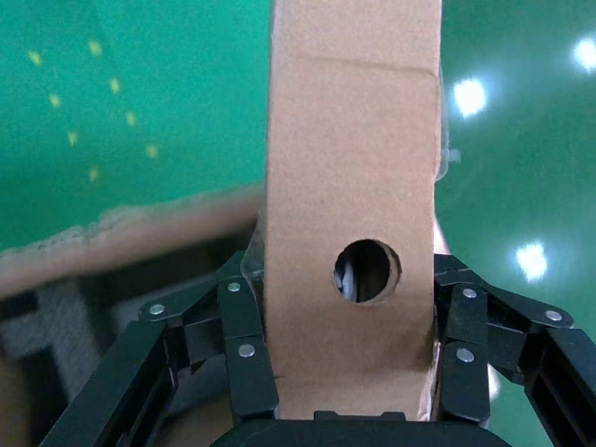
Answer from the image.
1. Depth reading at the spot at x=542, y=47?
Depth: 68.5 cm.
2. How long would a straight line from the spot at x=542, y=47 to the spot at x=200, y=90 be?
I'd say 58.4 cm.
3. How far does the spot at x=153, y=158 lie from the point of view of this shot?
Maybe 54.2 cm.
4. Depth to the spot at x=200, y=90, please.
I'd say 56.1 cm.
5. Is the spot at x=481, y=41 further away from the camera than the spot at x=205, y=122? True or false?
true
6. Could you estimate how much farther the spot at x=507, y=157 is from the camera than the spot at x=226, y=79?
About 8.7 cm.
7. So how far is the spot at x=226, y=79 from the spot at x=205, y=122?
About 6.9 cm apart.
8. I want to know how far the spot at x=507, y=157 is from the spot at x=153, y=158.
Just about 55.0 cm.
